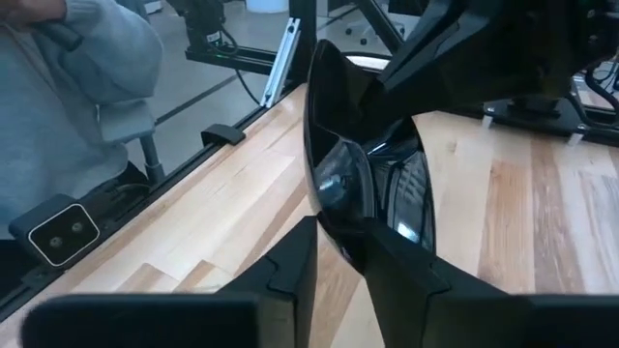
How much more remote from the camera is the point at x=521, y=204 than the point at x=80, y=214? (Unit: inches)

2.4

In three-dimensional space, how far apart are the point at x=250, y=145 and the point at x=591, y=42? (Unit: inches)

14.1

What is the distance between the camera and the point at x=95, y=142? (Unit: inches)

24.4

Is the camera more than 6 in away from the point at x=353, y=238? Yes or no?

no

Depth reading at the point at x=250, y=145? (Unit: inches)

16.7

